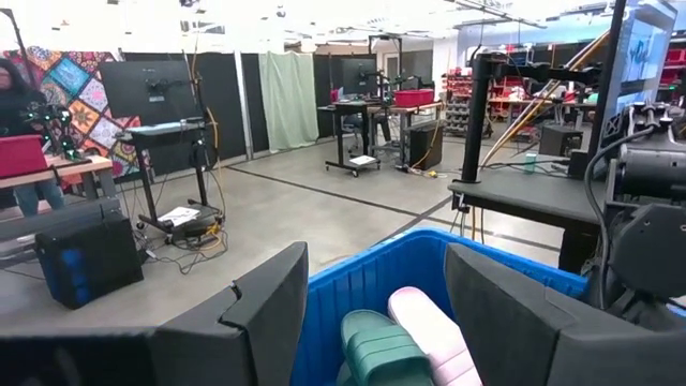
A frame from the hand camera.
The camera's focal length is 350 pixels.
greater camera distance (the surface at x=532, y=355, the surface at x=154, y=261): The surface at x=154, y=261.
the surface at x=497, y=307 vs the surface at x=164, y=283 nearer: The surface at x=497, y=307.
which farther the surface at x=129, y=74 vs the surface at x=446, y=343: The surface at x=129, y=74.
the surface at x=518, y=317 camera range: 6.8 centimeters.
